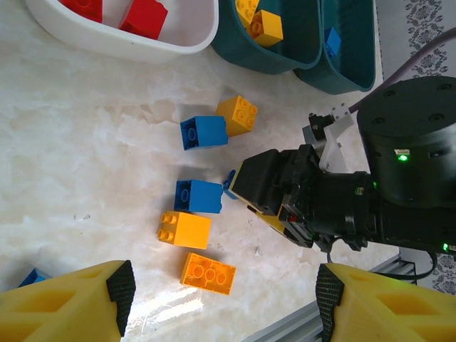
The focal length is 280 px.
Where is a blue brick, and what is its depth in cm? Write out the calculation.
Pixel: (198, 196)
Endpoints: (175, 194), (220, 197)
Apparent span = sqrt((220 - 175)^2 + (197 - 194)^2) = 45 px
Physical span ≈ 4.8 cm
Depth = focal length * physical span / apparent span = 280 * 4.8 / 45 = 29.9 cm
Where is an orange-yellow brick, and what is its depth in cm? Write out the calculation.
Pixel: (204, 273)
Endpoints: (204, 289), (213, 260)
Apparent span = sqrt((213 - 204)^2 + (289 - 260)^2) = 30 px
Physical span ≈ 3.0 cm
Depth = focal length * physical span / apparent span = 280 * 3.0 / 30 = 28.0 cm
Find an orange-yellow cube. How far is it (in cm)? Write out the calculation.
Pixel: (182, 229)
Endpoints: (161, 225), (208, 233)
Apparent span = sqrt((208 - 161)^2 + (233 - 225)^2) = 48 px
Physical span ≈ 4.9 cm
Depth = focal length * physical span / apparent span = 280 * 4.9 / 48 = 28.6 cm
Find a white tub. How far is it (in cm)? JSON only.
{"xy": [190, 25], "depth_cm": 29.6}
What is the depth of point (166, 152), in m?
0.299
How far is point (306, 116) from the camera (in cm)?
46.1
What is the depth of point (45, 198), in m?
0.228
